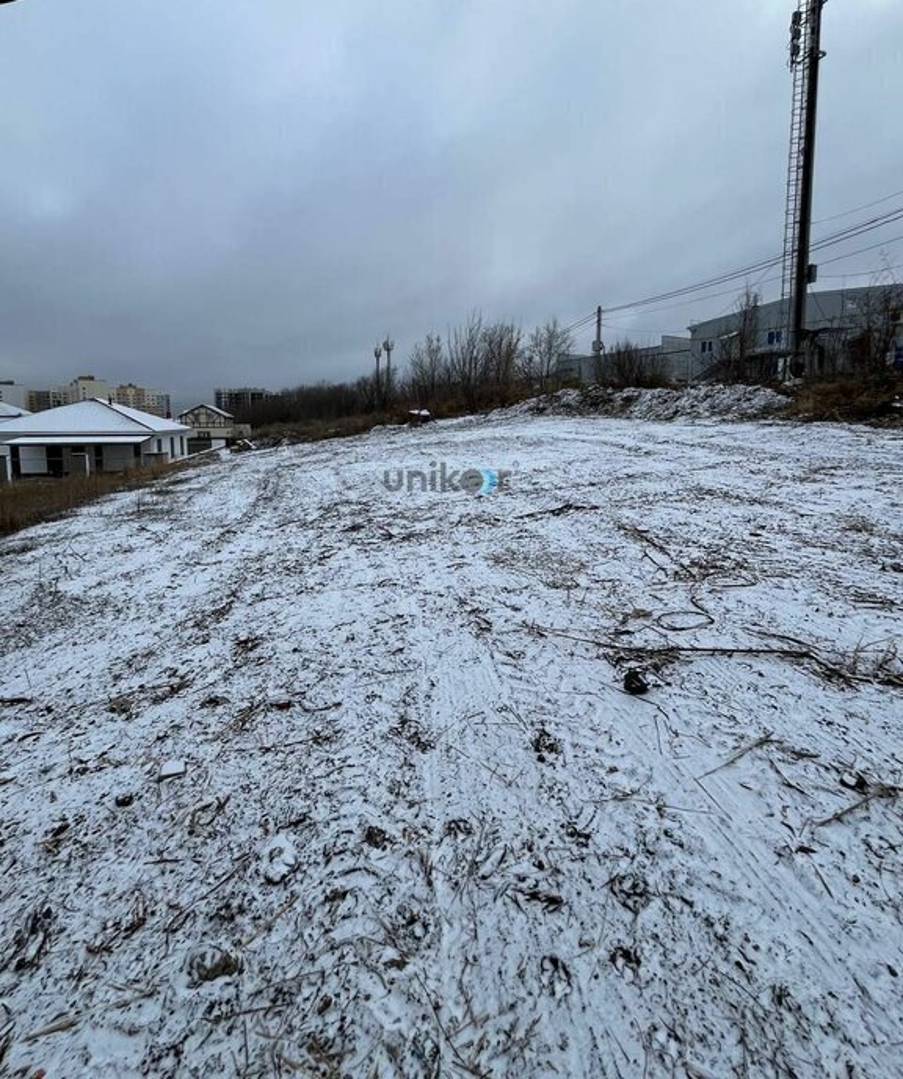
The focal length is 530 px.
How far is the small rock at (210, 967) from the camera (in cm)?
135.6
